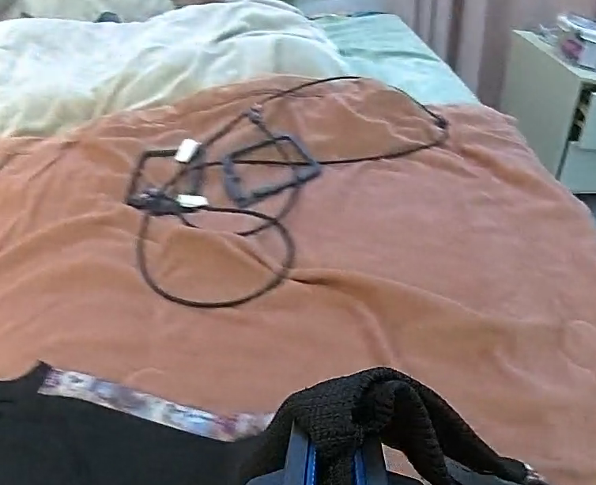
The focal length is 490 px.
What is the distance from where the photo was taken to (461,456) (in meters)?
0.126

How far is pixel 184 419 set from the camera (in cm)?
27.7

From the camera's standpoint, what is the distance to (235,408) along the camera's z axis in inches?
11.21

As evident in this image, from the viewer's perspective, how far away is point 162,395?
11.56 inches

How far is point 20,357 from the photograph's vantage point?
0.325m

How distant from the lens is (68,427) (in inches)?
10.68

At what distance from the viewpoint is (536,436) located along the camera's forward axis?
252 mm
